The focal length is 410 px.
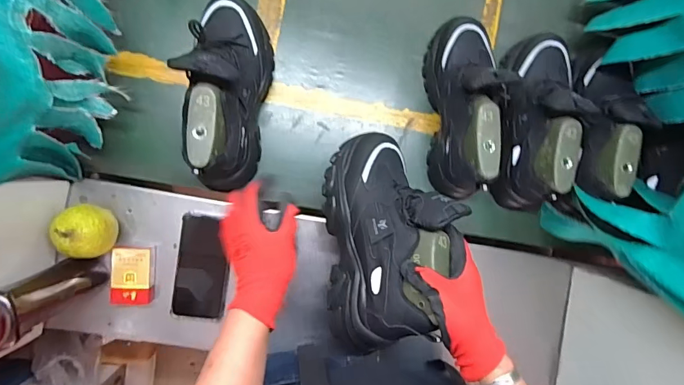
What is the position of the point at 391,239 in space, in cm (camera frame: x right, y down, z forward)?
(6.3, 5.8, 50.7)

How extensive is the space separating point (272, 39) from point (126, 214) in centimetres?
37.3

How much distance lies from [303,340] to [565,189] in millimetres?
499

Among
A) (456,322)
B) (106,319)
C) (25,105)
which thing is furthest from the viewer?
(106,319)

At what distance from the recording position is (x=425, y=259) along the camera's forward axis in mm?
489

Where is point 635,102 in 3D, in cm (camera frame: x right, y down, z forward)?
(46.5, -14.2, 61.6)

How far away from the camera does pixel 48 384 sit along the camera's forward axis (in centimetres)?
82.9

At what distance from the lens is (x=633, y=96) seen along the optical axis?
61.9 centimetres

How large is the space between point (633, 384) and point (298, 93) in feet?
2.214

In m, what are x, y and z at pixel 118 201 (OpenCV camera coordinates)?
(-0.350, 0.013, 0.670)

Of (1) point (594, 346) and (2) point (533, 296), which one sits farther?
(2) point (533, 296)

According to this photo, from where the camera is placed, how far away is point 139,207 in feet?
2.225

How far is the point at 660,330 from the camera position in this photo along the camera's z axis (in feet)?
1.734

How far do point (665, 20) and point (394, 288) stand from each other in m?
0.534

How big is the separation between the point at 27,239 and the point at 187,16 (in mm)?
425

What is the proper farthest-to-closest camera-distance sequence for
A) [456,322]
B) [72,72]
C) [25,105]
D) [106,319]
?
[106,319]
[72,72]
[25,105]
[456,322]

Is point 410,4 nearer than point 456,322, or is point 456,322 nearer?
point 456,322

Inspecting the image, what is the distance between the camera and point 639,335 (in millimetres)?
556

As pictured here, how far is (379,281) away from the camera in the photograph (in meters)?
0.503

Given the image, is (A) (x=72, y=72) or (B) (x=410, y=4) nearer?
(A) (x=72, y=72)

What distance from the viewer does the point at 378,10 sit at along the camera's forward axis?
73.0cm

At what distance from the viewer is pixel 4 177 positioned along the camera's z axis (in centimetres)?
50.8

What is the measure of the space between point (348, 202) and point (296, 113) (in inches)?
9.48
